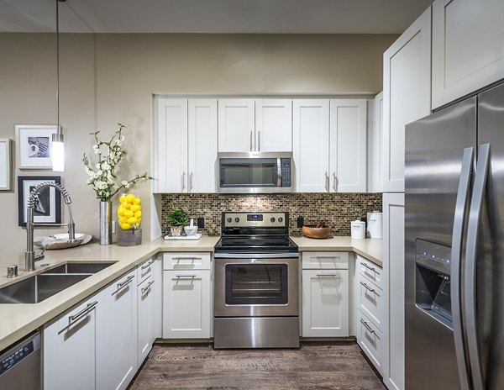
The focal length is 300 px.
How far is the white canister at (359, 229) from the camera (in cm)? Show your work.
Opposite edges: (358, 219), (358, 239)
Actual span ≈ 19.0 cm
Apparent span = 239 − 219 = 20 px
Depth = focal length × actual span / apparent span = 300 × 19.0 / 20 = 285.0 cm
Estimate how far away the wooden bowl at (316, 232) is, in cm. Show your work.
Opposite edges: (301, 232), (331, 232)
Actual span ≈ 29.0 cm
Apparent span = 331 − 301 = 30 px
Depth = focal length × actual span / apparent span = 300 × 29.0 / 30 = 290.0 cm
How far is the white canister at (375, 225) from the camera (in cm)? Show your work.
Opposite edges: (375, 211), (374, 238)
Actual span ≈ 26.8 cm
Apparent span = √((375 − 374)² + (238 − 211)²) = 27 px
Depth = focal length × actual span / apparent span = 300 × 26.8 / 27 = 297.8 cm
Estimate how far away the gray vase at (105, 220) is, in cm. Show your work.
Opposite edges: (105, 200), (105, 245)
Actual span ≈ 39.7 cm
Apparent span = 245 − 200 = 45 px
Depth = focal length × actual span / apparent span = 300 × 39.7 / 45 = 264.7 cm
